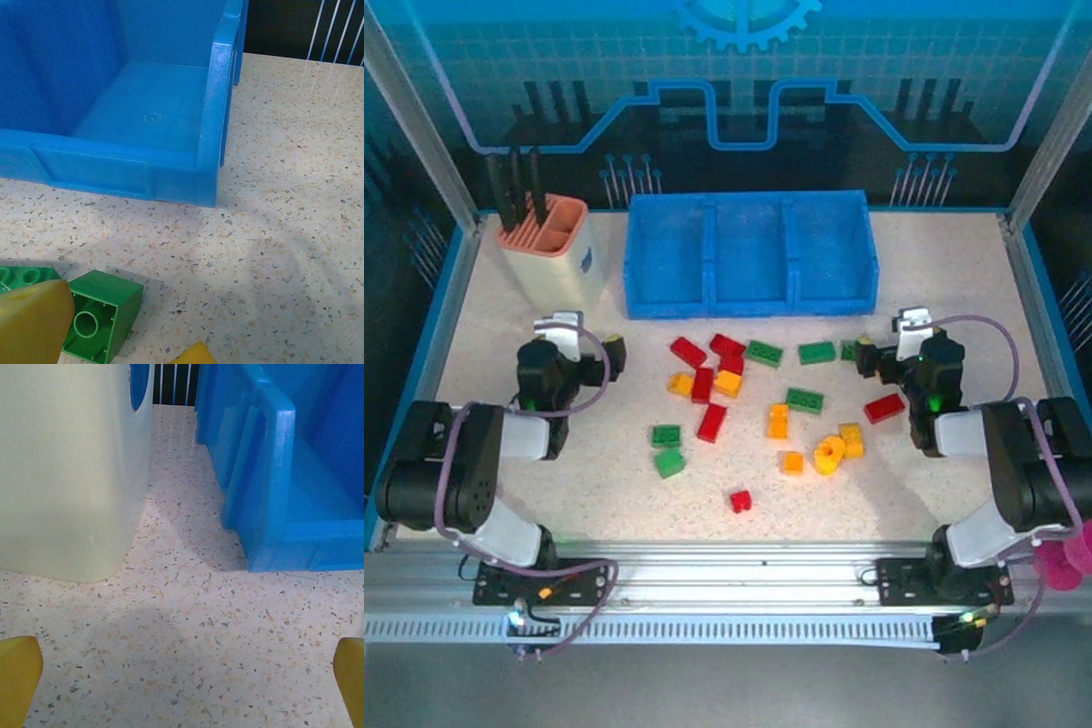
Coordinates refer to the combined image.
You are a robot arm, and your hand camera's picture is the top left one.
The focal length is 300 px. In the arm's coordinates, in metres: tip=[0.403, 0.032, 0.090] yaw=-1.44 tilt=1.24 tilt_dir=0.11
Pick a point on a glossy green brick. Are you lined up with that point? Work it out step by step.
Glossy green brick: pixel (103, 314)
Where the gripper would land, going straight down: (212, 342)
Offset right in the picture ≈ -0.052 m
Offset up in the picture ≈ 0.015 m
Picture right, in the arm's axes = (cos(yaw), sin(yaw)) = (cos(-1.44), sin(-1.44)) = (0.130, -0.991)
Picture up, in the arm's axes = (-sin(yaw), cos(yaw)) = (0.991, 0.130)
Move = offset right · picture right + offset up · picture up = -0.052 · (0.130, -0.991) + 0.015 · (0.991, 0.130) = (0.008, 0.053) m
Goal = tip + move = (0.403, 0.032) + (0.008, 0.053) = (0.411, 0.085) m
Distance to move = √(0.008² + 0.053²) = 0.054 m
Lined up (within 0.02 m)? 0.054 ≥ 0.02, so no
